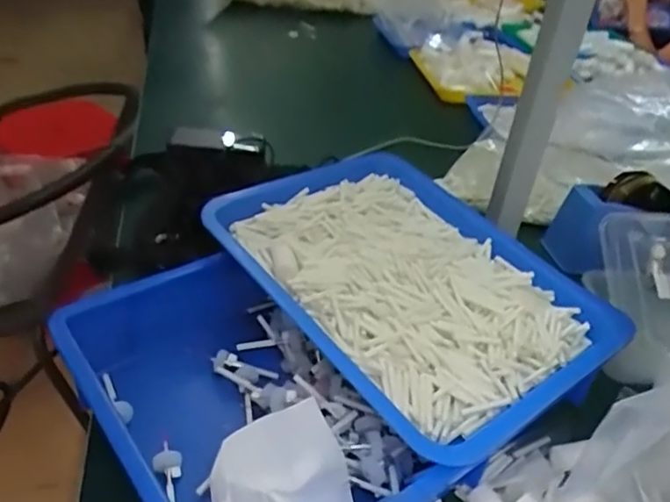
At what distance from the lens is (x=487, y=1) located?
4.406ft

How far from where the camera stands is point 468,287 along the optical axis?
0.506m

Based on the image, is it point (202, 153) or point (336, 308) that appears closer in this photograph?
point (336, 308)

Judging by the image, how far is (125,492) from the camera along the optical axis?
418 millimetres

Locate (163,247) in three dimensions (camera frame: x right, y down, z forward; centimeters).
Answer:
(-17.5, -0.4, 59.5)

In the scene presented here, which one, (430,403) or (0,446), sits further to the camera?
(0,446)

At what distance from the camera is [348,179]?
606mm

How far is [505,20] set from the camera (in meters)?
1.386

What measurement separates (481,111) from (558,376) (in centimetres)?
62.3

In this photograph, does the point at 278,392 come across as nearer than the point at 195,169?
Yes

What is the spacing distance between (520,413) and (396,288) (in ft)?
0.440

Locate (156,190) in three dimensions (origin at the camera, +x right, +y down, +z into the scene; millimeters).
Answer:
(-215, -74, 703)

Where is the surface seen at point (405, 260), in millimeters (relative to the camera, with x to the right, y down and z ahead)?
(62, 8, 513)

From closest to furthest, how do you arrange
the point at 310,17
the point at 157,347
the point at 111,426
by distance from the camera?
the point at 111,426 < the point at 157,347 < the point at 310,17

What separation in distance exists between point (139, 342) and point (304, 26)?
736 millimetres

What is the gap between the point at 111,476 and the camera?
1.370 ft

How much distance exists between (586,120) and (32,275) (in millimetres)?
885

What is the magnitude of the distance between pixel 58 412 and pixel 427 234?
2.770 feet

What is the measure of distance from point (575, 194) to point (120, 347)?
511 millimetres

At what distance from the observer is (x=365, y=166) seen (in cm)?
62.0

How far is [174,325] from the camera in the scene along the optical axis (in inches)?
20.07

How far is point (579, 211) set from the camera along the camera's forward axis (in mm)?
658

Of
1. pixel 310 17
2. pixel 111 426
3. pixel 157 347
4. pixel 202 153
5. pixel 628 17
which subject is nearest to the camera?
pixel 111 426
